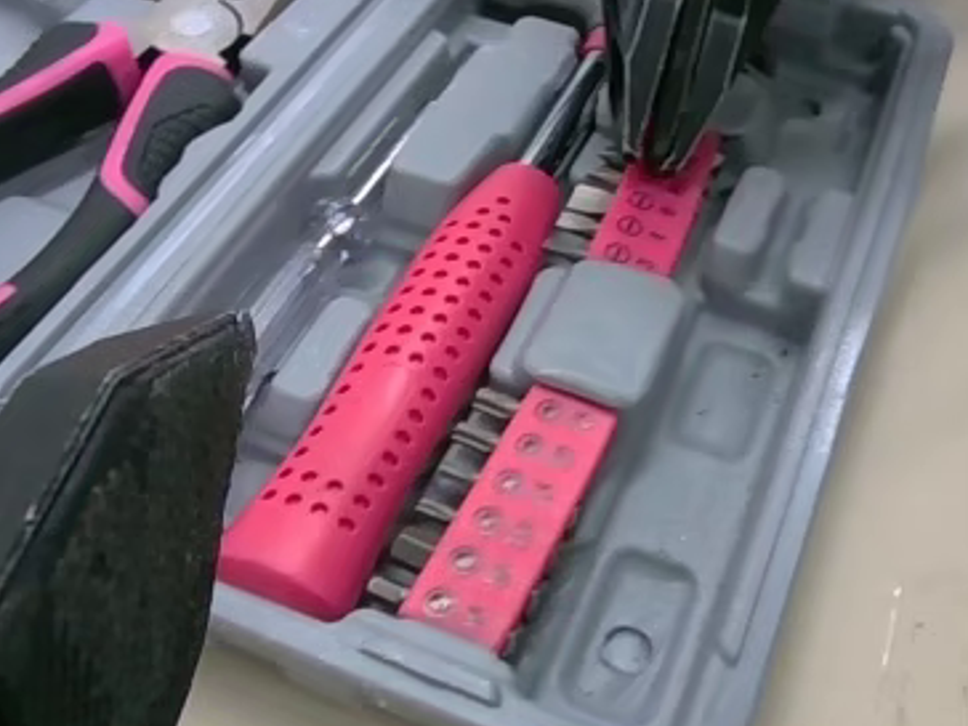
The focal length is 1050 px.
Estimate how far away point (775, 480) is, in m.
0.170
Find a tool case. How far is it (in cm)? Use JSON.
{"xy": [394, 83], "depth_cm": 23.8}
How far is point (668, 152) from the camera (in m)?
0.208
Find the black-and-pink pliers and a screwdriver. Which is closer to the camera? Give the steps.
Black-and-pink pliers: pixel (158, 75), depth ≈ 21.9 cm
Screwdriver: pixel (304, 543), depth ≈ 15.6 cm
Depths: 15.6 < 21.9
Closer to the camera: screwdriver
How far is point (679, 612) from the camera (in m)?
0.163
